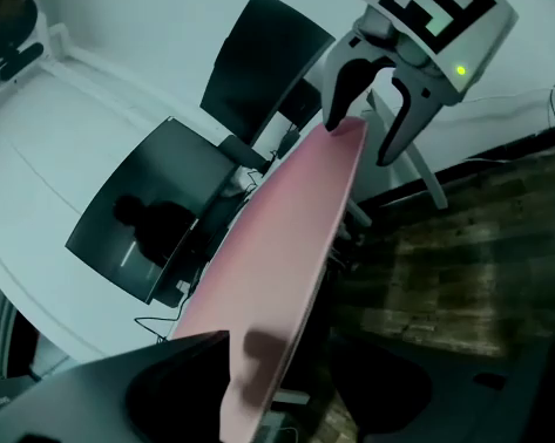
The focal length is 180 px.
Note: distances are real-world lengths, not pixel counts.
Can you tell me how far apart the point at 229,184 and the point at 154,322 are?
2.212 feet

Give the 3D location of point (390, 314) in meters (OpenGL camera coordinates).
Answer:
(0.515, -0.411, -0.648)

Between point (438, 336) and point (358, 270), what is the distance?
57.9cm

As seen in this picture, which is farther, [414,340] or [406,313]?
[406,313]

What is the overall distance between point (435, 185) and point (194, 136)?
1.044 metres

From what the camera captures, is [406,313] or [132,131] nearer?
[406,313]

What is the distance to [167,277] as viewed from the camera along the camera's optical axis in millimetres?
574

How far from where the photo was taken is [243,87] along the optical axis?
612mm

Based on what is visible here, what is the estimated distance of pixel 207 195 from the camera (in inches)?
24.44

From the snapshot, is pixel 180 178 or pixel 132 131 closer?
pixel 180 178

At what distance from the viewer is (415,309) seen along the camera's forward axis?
22.12 inches

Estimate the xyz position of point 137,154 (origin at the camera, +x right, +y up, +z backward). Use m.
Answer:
(-0.502, 0.259, -0.541)

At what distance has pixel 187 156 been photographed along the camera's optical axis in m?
0.619

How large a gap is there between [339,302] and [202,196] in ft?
3.027

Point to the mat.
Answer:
(281, 252)

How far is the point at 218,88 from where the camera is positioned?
0.648 m

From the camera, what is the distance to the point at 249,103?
2.142 ft

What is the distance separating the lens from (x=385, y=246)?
0.907 m
